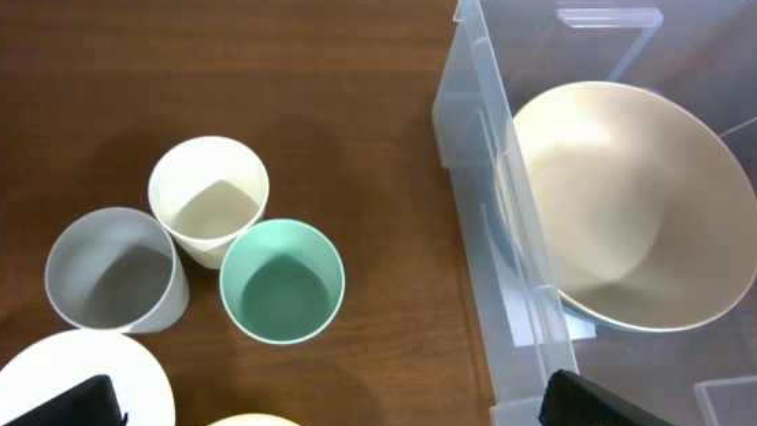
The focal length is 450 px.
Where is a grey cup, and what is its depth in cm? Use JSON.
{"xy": [114, 278], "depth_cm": 32.8}
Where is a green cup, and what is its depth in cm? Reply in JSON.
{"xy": [282, 273], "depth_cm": 34.8}
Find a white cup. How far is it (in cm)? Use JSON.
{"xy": [208, 178], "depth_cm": 33.2}
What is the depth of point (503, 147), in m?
0.259
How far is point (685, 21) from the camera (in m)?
0.362
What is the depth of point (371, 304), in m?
0.357
